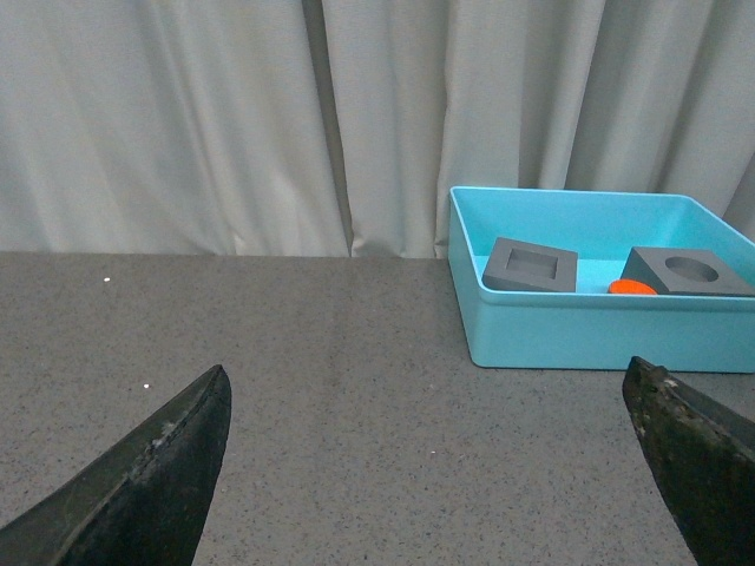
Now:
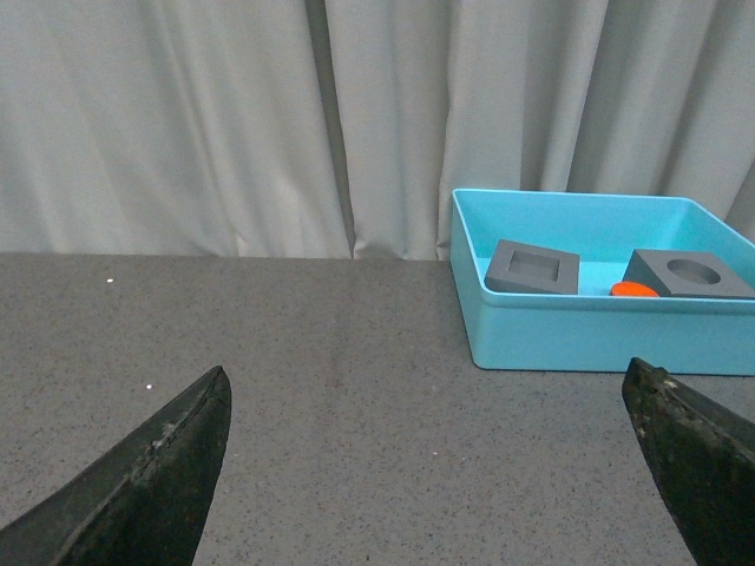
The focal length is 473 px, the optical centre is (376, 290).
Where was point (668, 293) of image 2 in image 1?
[666, 290]
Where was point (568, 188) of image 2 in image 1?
[566, 185]
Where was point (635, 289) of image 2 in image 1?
[633, 287]
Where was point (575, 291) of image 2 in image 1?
[572, 289]
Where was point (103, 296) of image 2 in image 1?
[99, 295]
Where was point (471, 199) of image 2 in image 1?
[469, 197]
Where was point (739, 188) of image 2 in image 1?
[737, 185]
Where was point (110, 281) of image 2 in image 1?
[107, 280]
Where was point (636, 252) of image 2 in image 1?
[634, 250]
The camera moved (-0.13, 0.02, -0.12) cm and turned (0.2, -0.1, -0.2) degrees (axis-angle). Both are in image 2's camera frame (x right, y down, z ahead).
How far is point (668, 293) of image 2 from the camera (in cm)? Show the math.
In image 1: (666, 290)
Lens distortion: small
Corrected for the turn = (666, 290) rotated by (-0.2, 0.1, 0.2) degrees = (667, 293)
Shift in x = 667 - 668 = -1 px, too small to triangulate
Depth: about 47.2 cm
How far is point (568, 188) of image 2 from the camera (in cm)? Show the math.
In image 1: (566, 185)
Lens distortion: small
Corrected for the turn = (566, 185) rotated by (-0.2, 0.1, 0.2) degrees = (567, 187)
Shift in x = 567 - 568 = -1 px, too small to triangulate
Depth: about 64.0 cm
